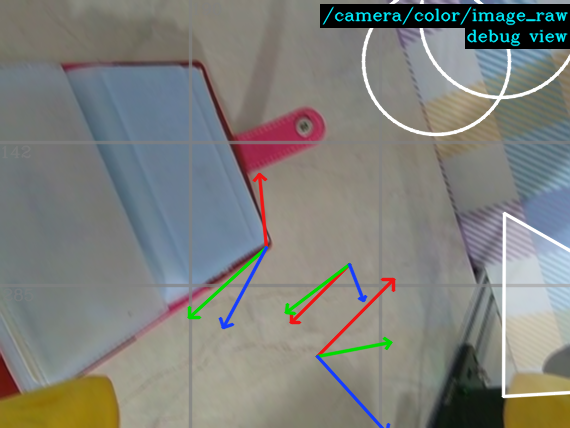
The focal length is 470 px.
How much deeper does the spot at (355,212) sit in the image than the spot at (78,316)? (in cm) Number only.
22.0
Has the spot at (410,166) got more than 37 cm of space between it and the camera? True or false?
True.
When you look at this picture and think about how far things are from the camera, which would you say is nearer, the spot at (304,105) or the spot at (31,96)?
spot at (31,96)
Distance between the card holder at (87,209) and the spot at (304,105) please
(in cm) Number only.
21.1
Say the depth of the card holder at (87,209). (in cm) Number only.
16.4
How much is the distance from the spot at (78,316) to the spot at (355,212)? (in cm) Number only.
25.4
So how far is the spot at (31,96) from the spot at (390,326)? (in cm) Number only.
30.2
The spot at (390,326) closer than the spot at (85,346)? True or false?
False.
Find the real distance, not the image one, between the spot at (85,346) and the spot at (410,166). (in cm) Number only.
43.5
